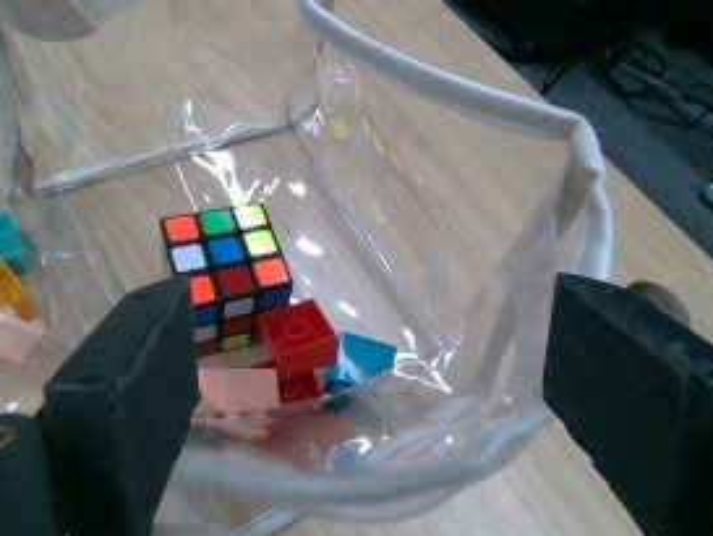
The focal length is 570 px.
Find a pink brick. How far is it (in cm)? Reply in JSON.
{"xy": [236, 390], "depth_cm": 25.2}
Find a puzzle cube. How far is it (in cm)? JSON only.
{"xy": [228, 273], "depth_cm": 27.7}
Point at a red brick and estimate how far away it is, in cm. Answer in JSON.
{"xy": [301, 338], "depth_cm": 28.3}
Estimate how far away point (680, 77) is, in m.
1.79
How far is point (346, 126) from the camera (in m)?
0.44
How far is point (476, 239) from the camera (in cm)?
39.9
